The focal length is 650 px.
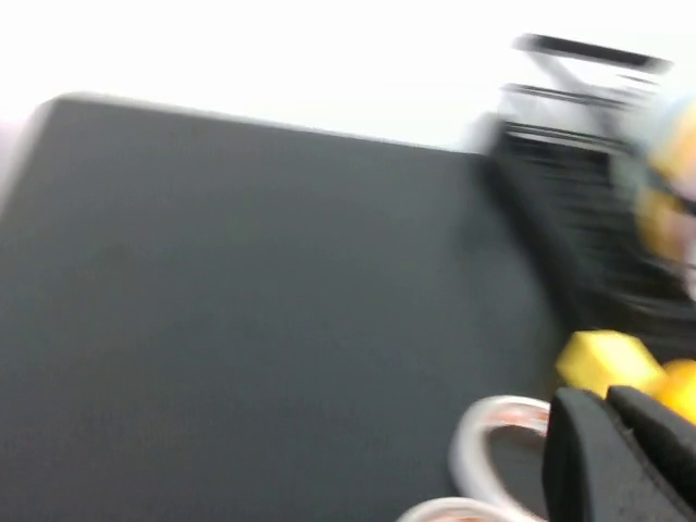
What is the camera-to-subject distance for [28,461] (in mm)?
328

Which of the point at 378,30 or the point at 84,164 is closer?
the point at 84,164

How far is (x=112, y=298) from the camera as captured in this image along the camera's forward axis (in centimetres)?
43.3

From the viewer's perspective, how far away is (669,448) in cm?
9.0

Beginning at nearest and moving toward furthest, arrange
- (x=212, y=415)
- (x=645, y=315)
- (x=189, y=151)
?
(x=212, y=415) < (x=645, y=315) < (x=189, y=151)

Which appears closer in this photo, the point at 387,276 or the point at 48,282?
the point at 48,282

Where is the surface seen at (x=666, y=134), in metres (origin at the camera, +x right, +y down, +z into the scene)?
(0.255, -0.108, 0.526)

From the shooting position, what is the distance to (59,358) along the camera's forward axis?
0.38 metres

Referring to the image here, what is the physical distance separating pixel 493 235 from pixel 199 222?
0.26 m

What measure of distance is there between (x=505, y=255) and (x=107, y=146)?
0.36 meters

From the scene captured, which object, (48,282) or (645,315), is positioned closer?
(48,282)

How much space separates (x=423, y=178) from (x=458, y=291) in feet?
0.58

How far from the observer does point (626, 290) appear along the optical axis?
55.0 centimetres

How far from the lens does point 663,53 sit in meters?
0.69

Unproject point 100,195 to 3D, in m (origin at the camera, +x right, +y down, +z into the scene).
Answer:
(-0.192, -0.059, 0.521)

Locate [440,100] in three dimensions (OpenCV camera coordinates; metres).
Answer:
(0.102, -0.179, 0.695)

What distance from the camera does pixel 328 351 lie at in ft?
1.43

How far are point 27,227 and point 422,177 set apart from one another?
364 millimetres

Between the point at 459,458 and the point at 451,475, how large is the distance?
1.2cm

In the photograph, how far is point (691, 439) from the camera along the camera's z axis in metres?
0.09

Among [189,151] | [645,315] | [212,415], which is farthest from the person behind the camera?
[189,151]

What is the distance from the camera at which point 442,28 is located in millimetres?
649

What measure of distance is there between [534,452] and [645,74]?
488 mm
